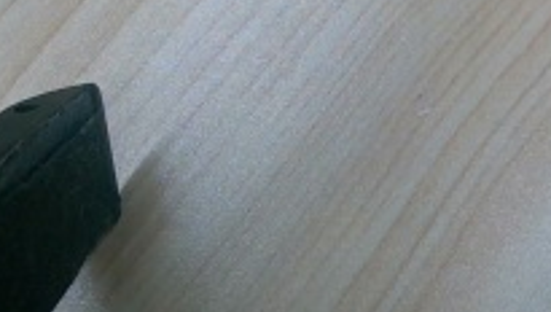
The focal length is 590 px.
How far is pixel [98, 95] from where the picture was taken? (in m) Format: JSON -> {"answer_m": 0.085}
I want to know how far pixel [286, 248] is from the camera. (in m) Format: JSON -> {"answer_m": 0.095}
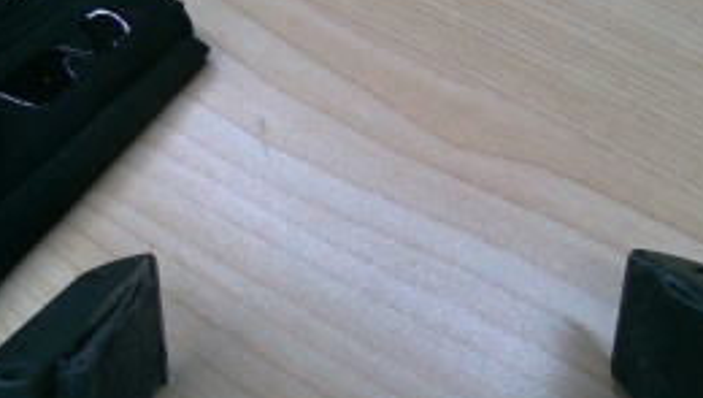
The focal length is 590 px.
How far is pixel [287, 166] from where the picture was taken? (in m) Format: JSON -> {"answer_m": 0.124}
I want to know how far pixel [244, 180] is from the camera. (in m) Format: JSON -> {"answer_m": 0.121}
